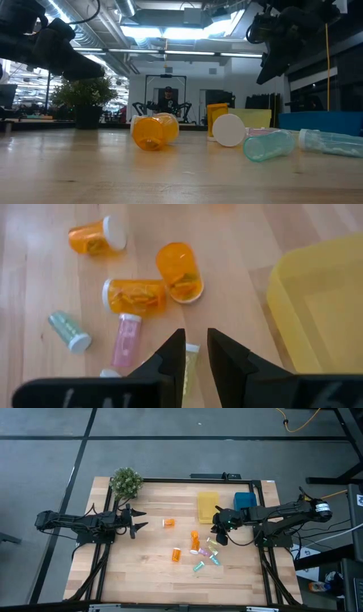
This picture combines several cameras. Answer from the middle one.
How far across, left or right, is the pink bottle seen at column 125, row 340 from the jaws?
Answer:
left 0.077m
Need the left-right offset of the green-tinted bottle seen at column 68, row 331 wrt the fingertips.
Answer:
left 0.151m
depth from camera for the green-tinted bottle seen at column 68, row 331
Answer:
0.228m
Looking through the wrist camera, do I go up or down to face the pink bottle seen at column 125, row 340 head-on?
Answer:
down
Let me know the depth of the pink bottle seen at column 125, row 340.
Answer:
0.220m
